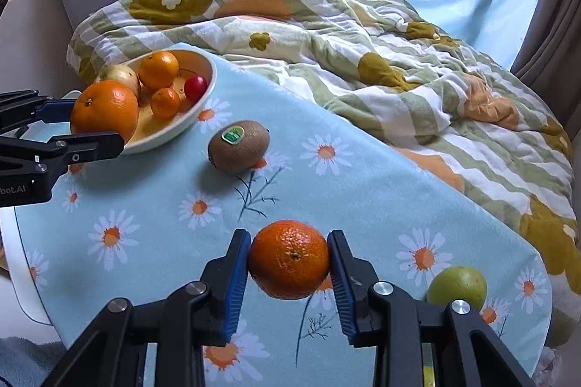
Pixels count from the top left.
Width-wise, the kiwi @ (241, 143) comes in at 60mm.
The distance separating the orange @ (289, 255) and the red tomato @ (195, 86) is roughly 267mm.
Between the kiwi @ (241, 143) and the red tomato, the one that lies farther from the camera is the red tomato.
The orange @ (289, 255) appears at a camera distance of 102mm.
